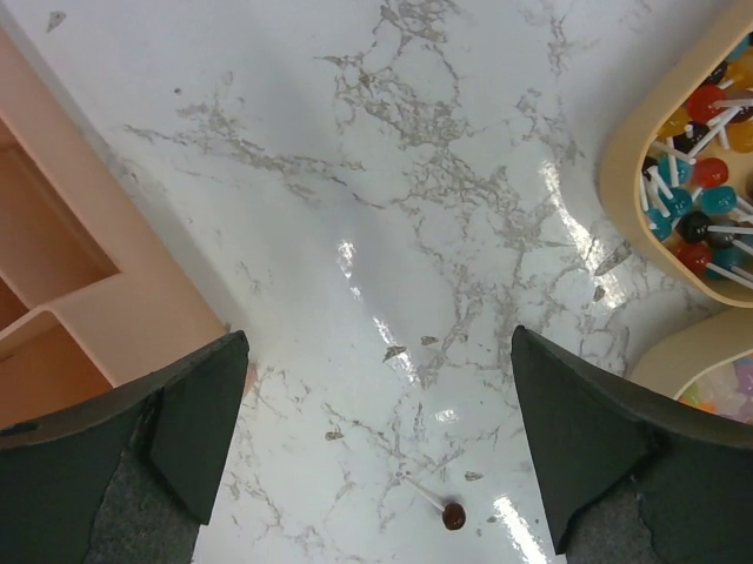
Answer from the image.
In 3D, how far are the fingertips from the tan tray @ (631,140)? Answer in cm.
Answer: 13.9
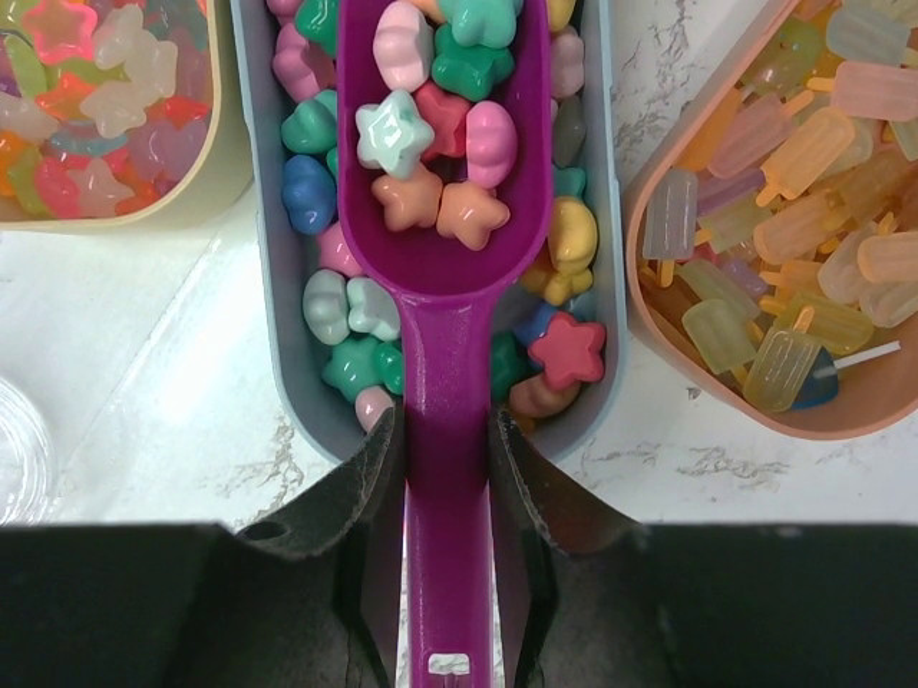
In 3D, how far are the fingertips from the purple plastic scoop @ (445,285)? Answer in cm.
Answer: 3.7
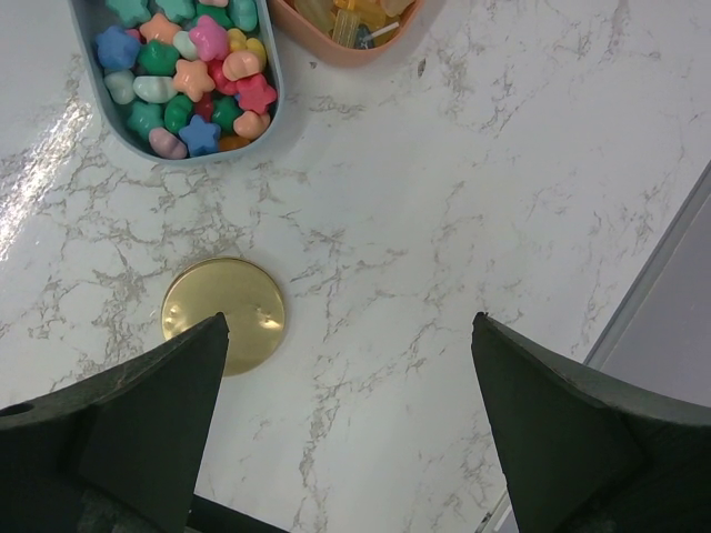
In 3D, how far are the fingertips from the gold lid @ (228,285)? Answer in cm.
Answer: 17.1
